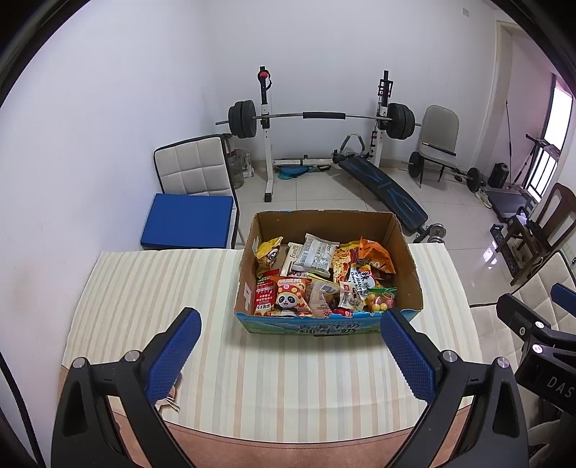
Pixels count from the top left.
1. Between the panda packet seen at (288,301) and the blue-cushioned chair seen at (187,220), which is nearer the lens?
panda packet
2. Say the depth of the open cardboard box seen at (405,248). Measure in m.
0.402
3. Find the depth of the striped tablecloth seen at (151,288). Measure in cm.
49.0
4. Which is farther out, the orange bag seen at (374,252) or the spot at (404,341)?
orange bag seen at (374,252)
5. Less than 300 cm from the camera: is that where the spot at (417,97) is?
Yes
